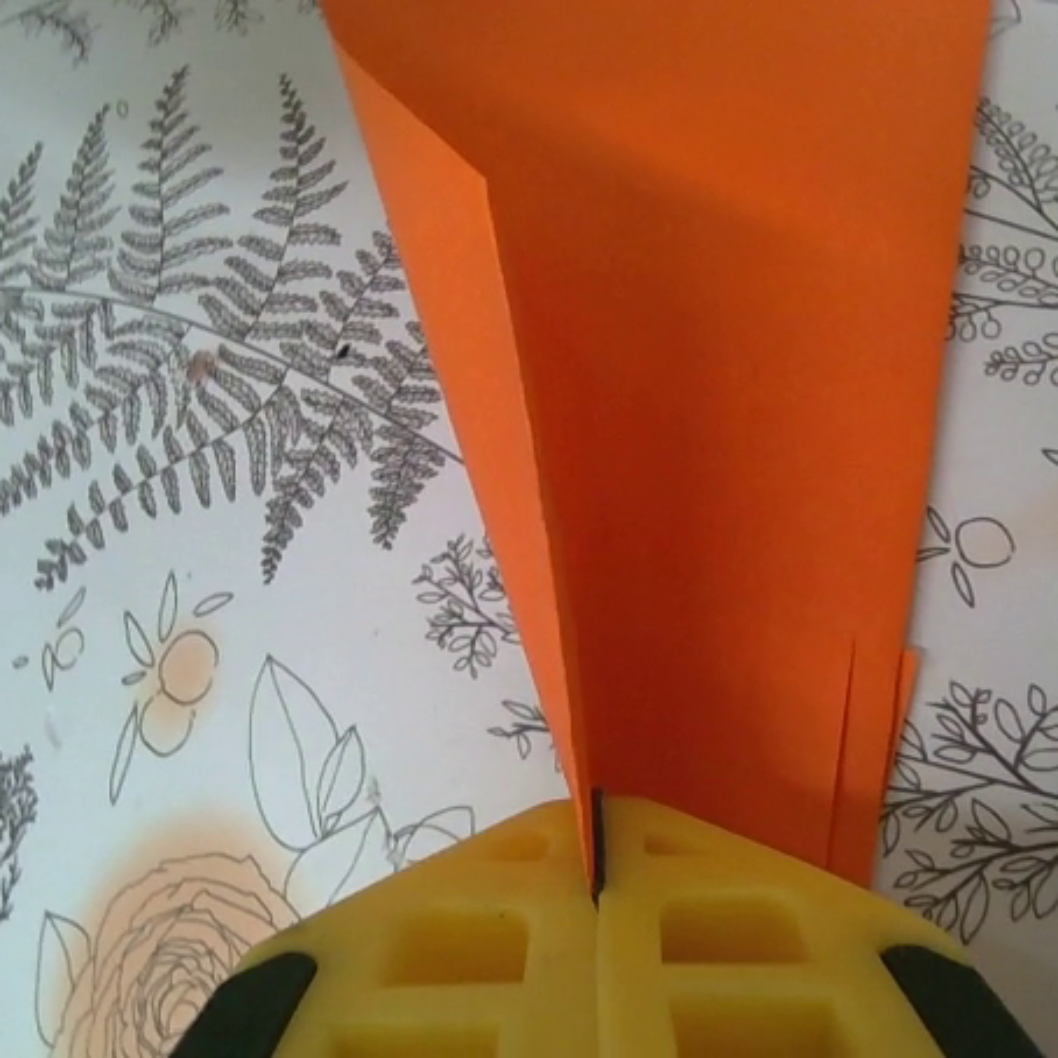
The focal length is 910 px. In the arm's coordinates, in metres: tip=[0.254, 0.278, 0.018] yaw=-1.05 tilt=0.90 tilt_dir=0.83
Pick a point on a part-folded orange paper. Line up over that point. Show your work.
Part-folded orange paper: pixel (667, 161)
Where the gripper would land: (618, 846)
Error right in the image ≈ 0.013 m
Error up in the image ≈ 0.083 m
Image right, in the arm's axes = (cos(yaw), sin(yaw)) = (cos(-1.05), sin(-1.05)) = (0.498, -0.867)
Image up, in the arm's axes = (-sin(yaw), cos(yaw)) = (0.867, 0.498)
Move = error right × image right + error up × image up = 0.013 × (0.498, -0.867) + 0.083 × (0.867, 0.498) = (0.078, 0.030) m
Goal = tip + move = (0.254, 0.278) + (0.078, 0.030) = (0.332, 0.308) m
Length of the move = √(0.078² + 0.030²) = 0.084 m
Lined up before the move (within 0.02 m)? 0.084 ≥ 0.02, so no
